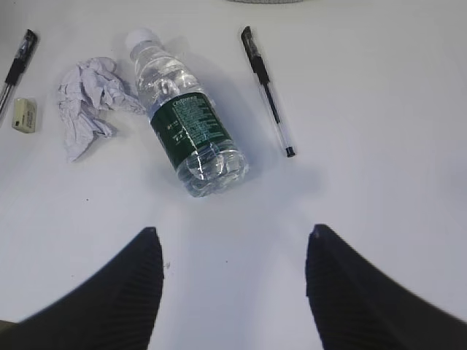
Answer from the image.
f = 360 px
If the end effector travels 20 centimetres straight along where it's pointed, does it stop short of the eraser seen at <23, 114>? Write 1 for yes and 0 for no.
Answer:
1
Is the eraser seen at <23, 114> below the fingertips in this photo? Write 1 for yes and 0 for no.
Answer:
0.
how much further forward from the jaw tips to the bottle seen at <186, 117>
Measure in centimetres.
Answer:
Still 20.3 centimetres.
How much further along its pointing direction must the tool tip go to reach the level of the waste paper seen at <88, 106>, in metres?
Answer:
Estimated 0.262 metres.
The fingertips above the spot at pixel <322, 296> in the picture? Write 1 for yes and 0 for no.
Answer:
1.
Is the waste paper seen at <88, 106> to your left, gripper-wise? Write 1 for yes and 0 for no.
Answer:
1
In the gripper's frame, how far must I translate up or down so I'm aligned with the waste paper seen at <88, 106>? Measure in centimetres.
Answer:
Move 2.7 centimetres down.
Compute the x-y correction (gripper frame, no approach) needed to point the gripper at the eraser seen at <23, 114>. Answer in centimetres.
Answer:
The sideways and vertical offset from the gripper's axis to the eraser seen at <23, 114> is 21.0 centimetres left and 3.7 centimetres down.
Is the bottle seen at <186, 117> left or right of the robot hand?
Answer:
My answer: left.
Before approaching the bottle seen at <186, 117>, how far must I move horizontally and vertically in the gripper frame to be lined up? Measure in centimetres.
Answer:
The gripper should go 3.6 centimetres left and 2.2 centimetres down.
